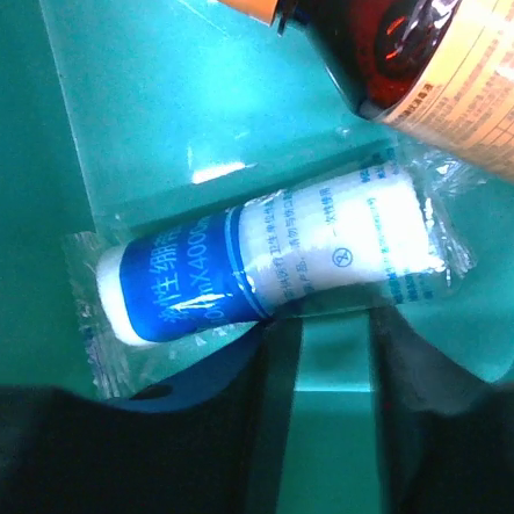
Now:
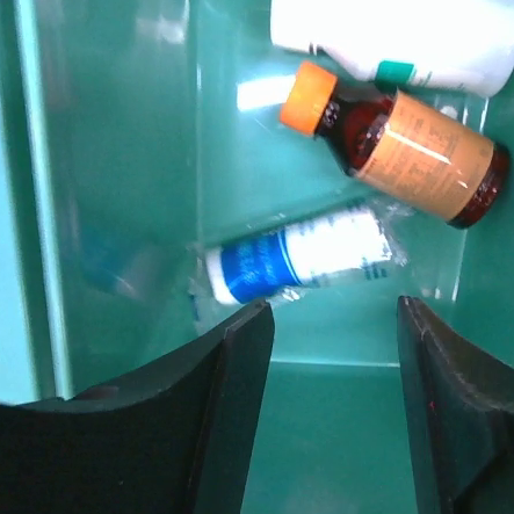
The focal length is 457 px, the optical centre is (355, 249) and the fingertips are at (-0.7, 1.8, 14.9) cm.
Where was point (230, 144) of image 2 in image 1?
[115, 40]
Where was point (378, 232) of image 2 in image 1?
[421, 215]
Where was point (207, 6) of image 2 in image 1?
out of view
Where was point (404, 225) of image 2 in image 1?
[467, 205]
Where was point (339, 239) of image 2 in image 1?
[341, 229]
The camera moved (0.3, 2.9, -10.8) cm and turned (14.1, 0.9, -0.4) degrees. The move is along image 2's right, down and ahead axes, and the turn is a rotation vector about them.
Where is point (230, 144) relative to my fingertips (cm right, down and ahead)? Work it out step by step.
Match in image 1: (115, 40)
Lens distortion: small
Corrected for the turn = (115, 40) rotated by (-14.1, -0.9, 0.4) degrees = (125, 162)
Parallax in x = 125 - 230 = -105 px
Pixels from centre = 125 - 355 = -230 px
Depth = (focal length × move right - pixels from centre × move ahead) / parallax = (457 × 0.3 - (-230) × (-10.8)) / (-105) = (137.1 - 2484) / (-105) = -2346.9 / (-105) = 22.4 cm
Right of the camera = (x - centre x) × depth / focal length = (230 - 355) × 22.4 / 457 = -6.1 cm
Down from the camera = (y - centre y) × depth / focal length = (144 - 249) × 22.4 / 457 = -5.1 cm
From the fingertips = (right, down, depth) - fingertips = (-6.1, -5.1, 22.4) - (-0.7, 1.8, 14.9) = (-5.4, -6.9, 7.5) cm
Would closing now pinch that exact spot? no
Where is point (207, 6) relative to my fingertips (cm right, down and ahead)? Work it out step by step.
Match in image 1: out of view, so can't triangulate
Depth ≈ 20.5 cm
Right of the camera ≈ -6.8 cm
Down from the camera ≈ -11.1 cm
From the fingertips = (right, down, depth) - fingertips = (-6.8, -11.1, 20.5) - (-0.7, 1.8, 14.9) = (-6.1, -12.9, 5.6) cm
Would closing now pinch that exact spot? no
